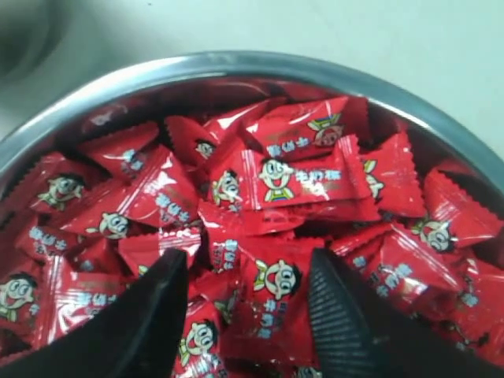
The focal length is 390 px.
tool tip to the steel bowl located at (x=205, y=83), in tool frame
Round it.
Move 1 cm left, 5 cm up and 3 cm forward.
